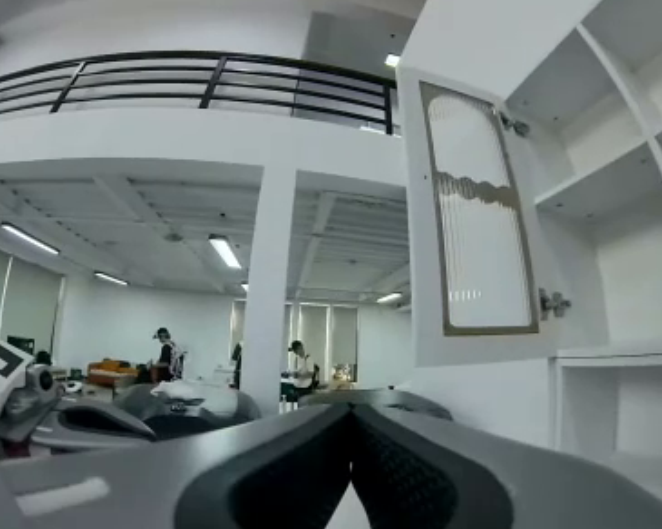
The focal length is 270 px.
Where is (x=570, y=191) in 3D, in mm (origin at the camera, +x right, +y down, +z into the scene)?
(408, -133, 367)

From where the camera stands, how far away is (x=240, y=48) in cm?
207.6

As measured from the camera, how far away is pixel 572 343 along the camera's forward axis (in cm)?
36.9

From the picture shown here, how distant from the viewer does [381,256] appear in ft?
9.988

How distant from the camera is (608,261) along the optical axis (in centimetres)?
41.6

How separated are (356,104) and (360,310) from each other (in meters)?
3.476

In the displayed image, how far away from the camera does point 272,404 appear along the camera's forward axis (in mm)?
1160

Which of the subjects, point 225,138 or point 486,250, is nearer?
point 486,250

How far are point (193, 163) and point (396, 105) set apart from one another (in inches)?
58.24

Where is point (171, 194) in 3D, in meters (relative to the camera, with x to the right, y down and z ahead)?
(-1.286, -0.568, 2.045)

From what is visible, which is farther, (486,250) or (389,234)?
(389,234)

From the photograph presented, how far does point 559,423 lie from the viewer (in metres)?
0.319

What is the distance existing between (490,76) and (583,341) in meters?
0.947

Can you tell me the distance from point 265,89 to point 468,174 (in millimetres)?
1883

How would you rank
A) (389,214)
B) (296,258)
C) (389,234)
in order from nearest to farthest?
(389,214)
(389,234)
(296,258)

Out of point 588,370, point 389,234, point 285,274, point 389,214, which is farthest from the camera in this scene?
point 389,234

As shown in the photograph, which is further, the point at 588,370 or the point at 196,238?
the point at 196,238

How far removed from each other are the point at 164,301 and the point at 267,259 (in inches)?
162.10

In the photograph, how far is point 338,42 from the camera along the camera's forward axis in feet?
8.191

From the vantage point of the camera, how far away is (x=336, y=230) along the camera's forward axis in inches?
98.66

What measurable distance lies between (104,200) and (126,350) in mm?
3302

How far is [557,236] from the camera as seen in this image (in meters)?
0.425

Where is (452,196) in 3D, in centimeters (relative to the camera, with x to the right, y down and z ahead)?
(19.6, -11.3, 41.5)
